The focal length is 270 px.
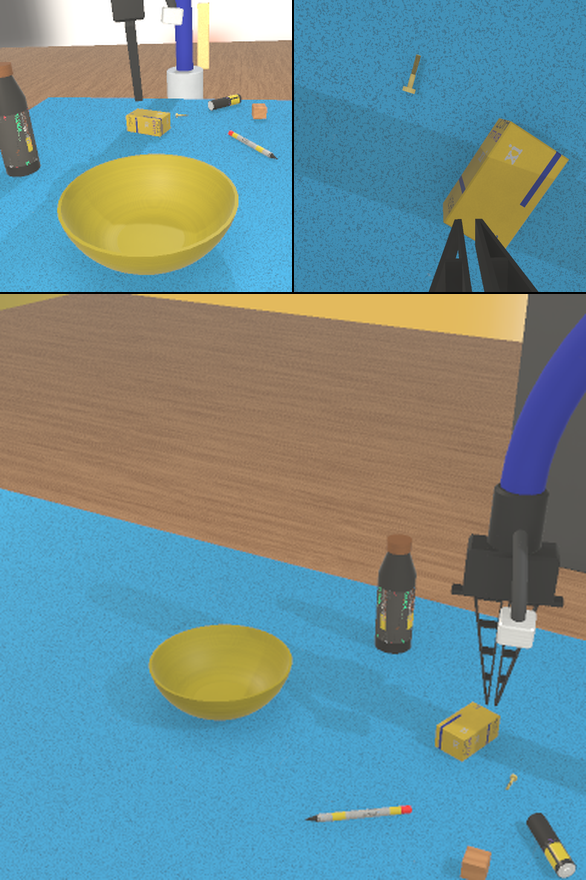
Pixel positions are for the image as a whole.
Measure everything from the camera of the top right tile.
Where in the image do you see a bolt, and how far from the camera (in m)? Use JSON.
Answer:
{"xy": [412, 76], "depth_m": 0.149}

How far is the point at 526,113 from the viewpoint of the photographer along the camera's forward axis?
15.7 cm

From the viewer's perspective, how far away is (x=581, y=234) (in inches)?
6.69

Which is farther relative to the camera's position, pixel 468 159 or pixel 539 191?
pixel 468 159

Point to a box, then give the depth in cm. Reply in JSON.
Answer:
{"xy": [503, 182], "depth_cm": 13.5}

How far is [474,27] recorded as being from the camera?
15.0 cm

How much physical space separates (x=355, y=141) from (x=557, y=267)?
0.153 meters

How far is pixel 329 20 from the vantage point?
0.149 meters

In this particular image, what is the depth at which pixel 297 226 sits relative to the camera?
0.554 ft

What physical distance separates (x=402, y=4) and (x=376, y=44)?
2.6 centimetres

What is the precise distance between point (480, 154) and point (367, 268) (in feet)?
0.343

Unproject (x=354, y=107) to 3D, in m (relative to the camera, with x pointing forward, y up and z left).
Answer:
(0.157, 0.023, 0.049)

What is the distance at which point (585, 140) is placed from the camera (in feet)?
0.525

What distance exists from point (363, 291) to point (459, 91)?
14.3 cm

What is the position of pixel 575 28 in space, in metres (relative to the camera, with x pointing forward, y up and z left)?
(0.150, 0.067, -0.077)

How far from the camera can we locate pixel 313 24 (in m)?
0.150

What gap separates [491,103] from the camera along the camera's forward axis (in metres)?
0.156
